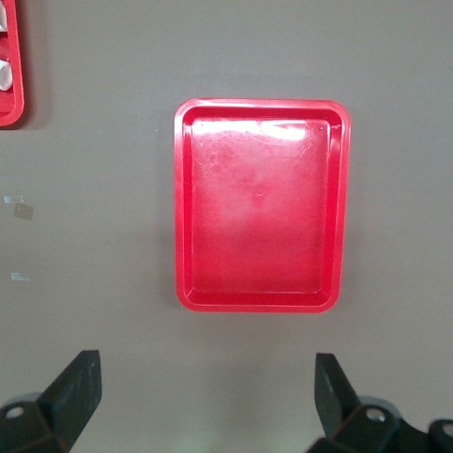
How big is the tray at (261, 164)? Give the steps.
Actual size ≈ 32.8 cm
Opposite edges: (260, 310), (262, 99)
Apparent size = √((262 - 260)² + (310 - 99)²) = 211 px
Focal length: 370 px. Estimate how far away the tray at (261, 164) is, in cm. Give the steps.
Depth = focal length × actual size / apparent size = 370 × 32.8 / 211 = 57.5 cm
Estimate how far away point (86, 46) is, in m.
0.547
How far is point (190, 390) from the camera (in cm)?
65.1
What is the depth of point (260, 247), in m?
0.604
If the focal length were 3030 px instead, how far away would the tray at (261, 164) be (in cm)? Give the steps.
Depth = focal length × actual size / apparent size = 3030 × 32.8 / 211 = 471.0 cm
